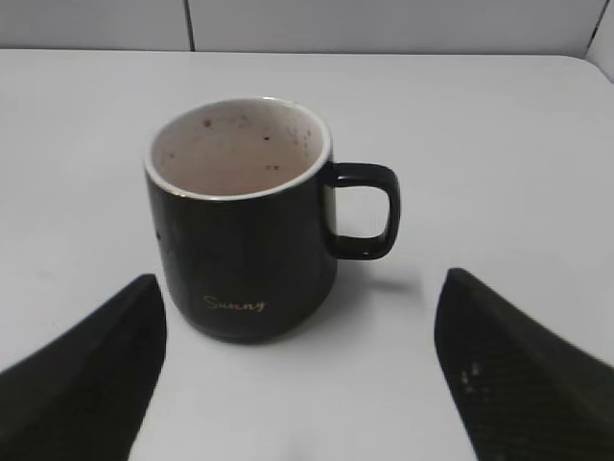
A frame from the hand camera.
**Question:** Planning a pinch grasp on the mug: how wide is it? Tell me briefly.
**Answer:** I'd estimate 98 mm.

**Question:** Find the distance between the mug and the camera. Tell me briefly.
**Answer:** 186 mm.

